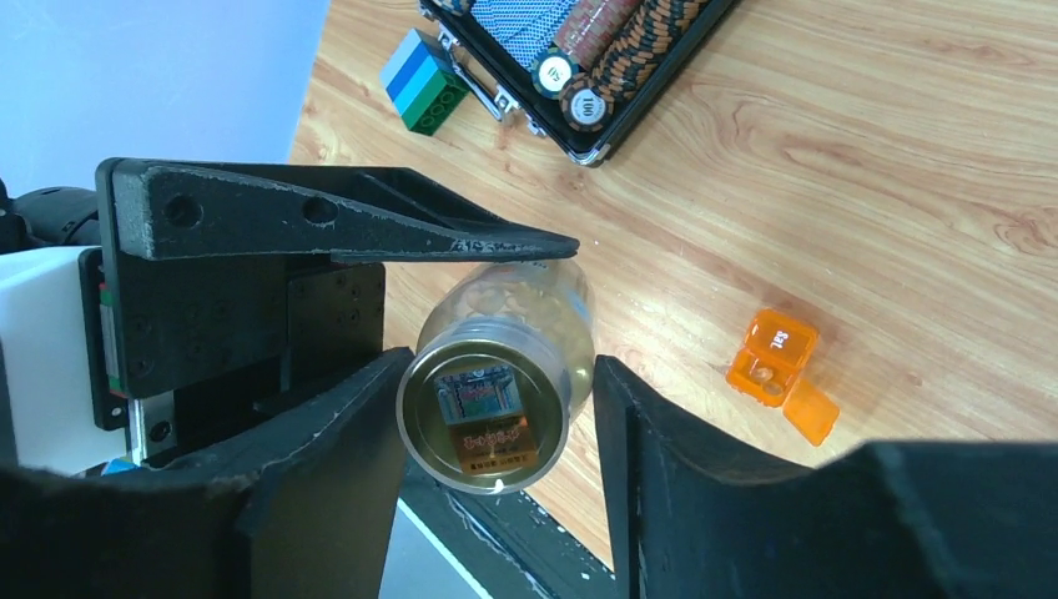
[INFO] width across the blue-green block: 8 centimetres
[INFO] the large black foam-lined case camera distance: 44 centimetres
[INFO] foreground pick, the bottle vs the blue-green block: The bottle
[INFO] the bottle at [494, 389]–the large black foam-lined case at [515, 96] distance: 37 centimetres
